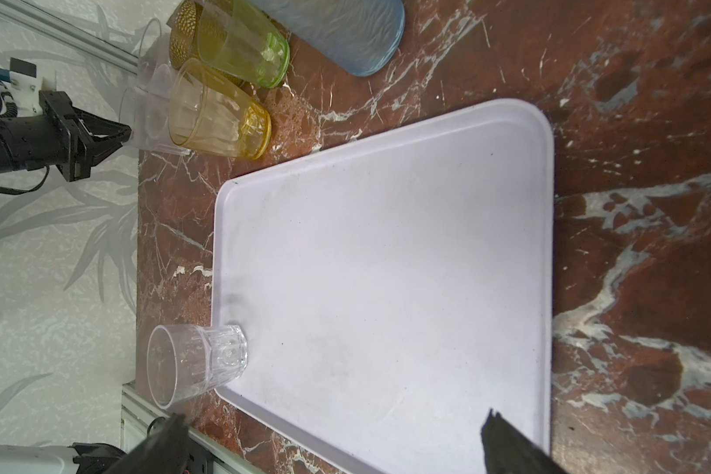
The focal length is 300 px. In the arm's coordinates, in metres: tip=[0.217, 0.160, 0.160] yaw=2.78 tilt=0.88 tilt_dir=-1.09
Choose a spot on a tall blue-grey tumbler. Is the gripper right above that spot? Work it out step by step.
Tall blue-grey tumbler: at (352, 27)
Spot straight below the gripper: (471, 349)
Offset right in the image ≈ -0.060 m
Offset up in the image ≈ 0.222 m
Image right, in the arm's axes = (cos(yaw), sin(yaw)) = (cos(2.78), sin(2.78)) = (-0.935, 0.354)
Image up, in the arm's axes = (-sin(yaw), cos(yaw)) = (-0.354, -0.935)
Move = offset right · image right + offset up · image up = -0.060 · (-0.935, 0.354) + 0.222 · (-0.354, -0.935) = (-0.022, -0.229) m
Target = tip + move = (0.217, 0.160) + (-0.022, -0.229) = (0.195, -0.069) m
Distance to move = √((-0.022)² + (-0.229)²) = 0.230 m
Lined up (within 0.02 m)? 0.230 ≥ 0.02, so no
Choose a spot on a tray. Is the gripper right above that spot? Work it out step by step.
Tray: at (384, 248)
Spot straight below the gripper: (471, 349)
Offset right in the image ≈ -0.067 m
Offset up in the image ≈ 0.071 m
Image right, in the arm's axes = (cos(yaw), sin(yaw)) = (cos(2.78), sin(2.78)) = (-0.935, 0.354)
Image up, in the arm's axes = (-sin(yaw), cos(yaw)) = (-0.354, -0.935)
Move = offset right · image right + offset up · image up = -0.067 · (-0.935, 0.354) + 0.071 · (-0.354, -0.935) = (0.038, -0.090) m
Target = tip + move = (0.217, 0.160) + (0.038, -0.090) = (0.255, 0.070) m
Distance to move = √(0.038² + (-0.090)²) = 0.098 m
Lined up (within 0.02 m)? 0.098 ≥ 0.02, so no
